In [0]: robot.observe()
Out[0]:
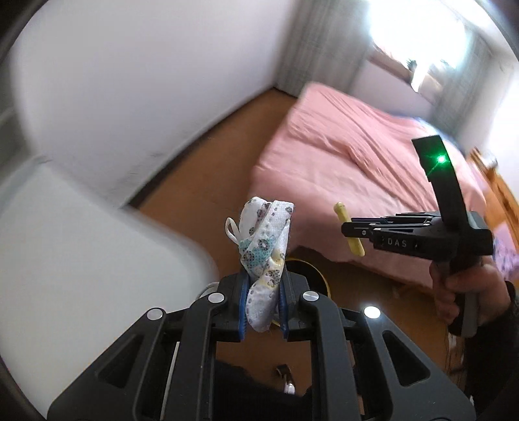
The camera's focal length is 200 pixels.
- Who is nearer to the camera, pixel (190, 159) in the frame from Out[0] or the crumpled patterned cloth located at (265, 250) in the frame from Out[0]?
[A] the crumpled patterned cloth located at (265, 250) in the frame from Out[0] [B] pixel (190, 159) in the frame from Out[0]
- [A]
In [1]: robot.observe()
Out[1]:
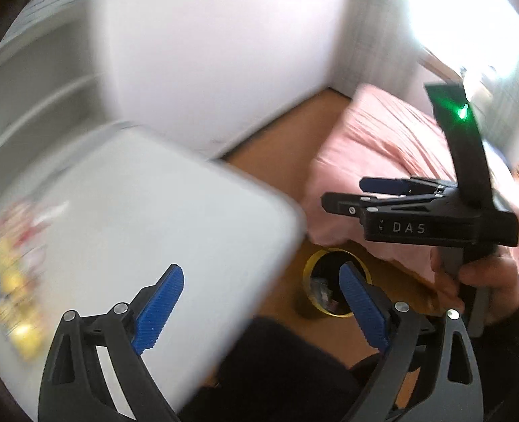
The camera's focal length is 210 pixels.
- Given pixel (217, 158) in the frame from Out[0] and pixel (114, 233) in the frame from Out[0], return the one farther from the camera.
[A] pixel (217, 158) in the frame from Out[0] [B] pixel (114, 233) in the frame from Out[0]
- [A]
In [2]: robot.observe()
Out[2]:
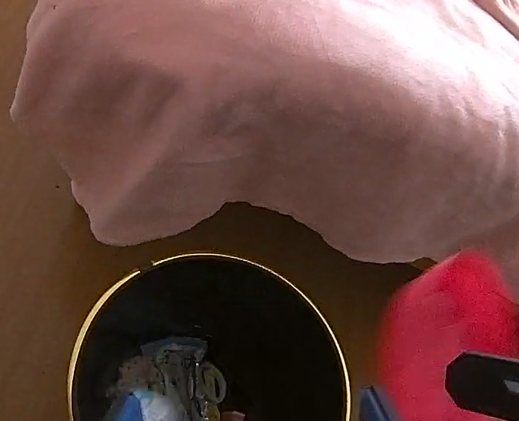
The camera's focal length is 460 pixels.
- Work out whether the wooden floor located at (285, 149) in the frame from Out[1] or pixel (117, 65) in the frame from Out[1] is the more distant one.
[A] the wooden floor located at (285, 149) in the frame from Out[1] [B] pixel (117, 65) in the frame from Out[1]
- [A]
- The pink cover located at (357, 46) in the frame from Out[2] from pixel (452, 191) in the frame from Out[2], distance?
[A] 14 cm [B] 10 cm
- [A]
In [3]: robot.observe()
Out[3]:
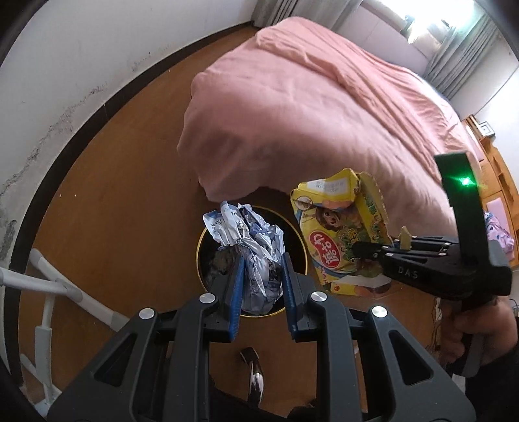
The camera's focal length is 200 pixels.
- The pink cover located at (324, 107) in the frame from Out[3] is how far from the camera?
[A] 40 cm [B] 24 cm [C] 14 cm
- [A]
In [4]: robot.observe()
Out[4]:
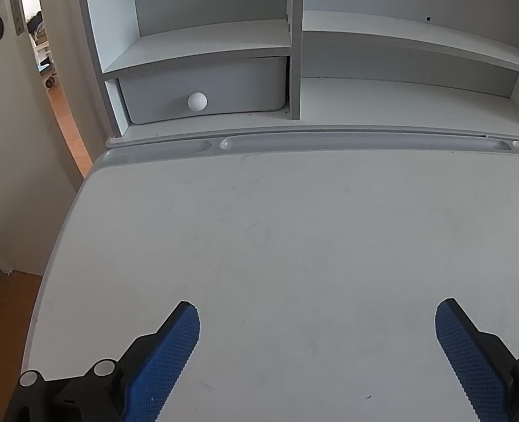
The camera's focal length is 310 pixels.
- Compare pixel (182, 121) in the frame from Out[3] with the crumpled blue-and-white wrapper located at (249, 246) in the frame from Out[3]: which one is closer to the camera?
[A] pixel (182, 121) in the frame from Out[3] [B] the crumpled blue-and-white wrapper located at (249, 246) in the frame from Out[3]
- [B]
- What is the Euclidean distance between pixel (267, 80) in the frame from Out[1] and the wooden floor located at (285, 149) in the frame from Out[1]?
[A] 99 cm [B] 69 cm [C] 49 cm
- [C]
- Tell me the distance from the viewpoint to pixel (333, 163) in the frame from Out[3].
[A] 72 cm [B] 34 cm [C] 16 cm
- [B]
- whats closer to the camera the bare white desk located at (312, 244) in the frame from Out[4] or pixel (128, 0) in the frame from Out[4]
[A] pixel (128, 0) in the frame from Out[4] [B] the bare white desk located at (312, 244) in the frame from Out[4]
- [B]
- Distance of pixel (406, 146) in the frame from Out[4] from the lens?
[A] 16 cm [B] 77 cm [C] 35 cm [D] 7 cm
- [C]
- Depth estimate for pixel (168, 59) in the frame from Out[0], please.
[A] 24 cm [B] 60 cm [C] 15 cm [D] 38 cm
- [B]
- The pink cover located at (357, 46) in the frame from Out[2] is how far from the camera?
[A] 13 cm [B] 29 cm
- [B]
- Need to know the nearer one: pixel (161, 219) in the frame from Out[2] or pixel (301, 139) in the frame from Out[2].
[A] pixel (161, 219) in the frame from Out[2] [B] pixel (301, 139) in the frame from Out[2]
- [B]
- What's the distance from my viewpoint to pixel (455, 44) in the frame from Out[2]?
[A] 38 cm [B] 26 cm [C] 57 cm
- [A]
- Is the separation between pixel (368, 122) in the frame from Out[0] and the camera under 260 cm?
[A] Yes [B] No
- [A]
